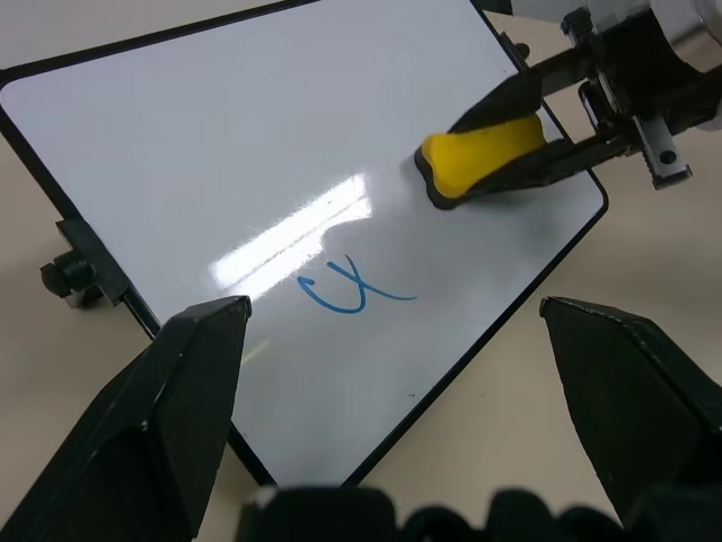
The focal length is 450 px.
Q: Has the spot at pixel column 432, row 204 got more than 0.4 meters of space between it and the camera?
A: nope
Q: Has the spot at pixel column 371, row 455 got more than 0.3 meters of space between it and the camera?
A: nope
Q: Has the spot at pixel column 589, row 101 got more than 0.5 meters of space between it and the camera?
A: nope
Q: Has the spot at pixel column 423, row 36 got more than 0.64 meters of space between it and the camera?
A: nope
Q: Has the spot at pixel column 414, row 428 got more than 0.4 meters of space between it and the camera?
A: nope
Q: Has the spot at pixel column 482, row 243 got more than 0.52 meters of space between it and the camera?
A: nope
